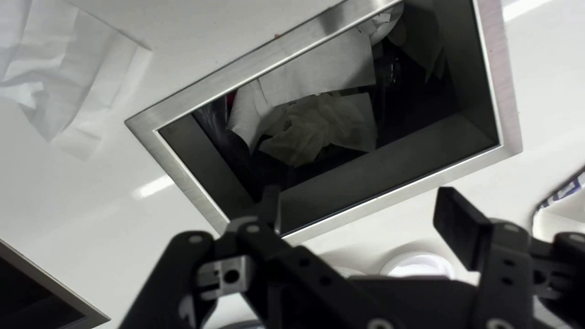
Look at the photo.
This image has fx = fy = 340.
Estimate the distance from the camera to the white sheet at (327, 66). In cm, please. Use a full sentence. Answer: The white sheet at (327, 66) lies at roughly 42.5 cm from the camera.
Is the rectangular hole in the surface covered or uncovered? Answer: Uncovered
Tell me the distance from the viewpoint to pixel (126, 274). In cm, please. Use a full sentence. Answer: Pixel (126, 274) sits 36.7 cm from the camera.
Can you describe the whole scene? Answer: A black gripper is held over a white surface with a metal-framed rectangular opening set into it. Crumpled pale papers lie in the dark space inside the opening. More thin white material lies on the surface at the upper left, and part of another dark opening shows at the lower left.
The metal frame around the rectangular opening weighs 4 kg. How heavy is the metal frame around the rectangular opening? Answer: 4 kg
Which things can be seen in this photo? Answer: A metal-rimmed rectangular opening with crumpled paper inside, a white surface, thin white sheets at the upper left, a round white object near the bottom, and black gripper jaws.
What depth would a depth sensor at the camera report for the crumpled paper at (316, 130) (cm)? Use a full sentence. Answer: The distance from the camera to the crumpled paper at (316, 130) is 51.3 cm.
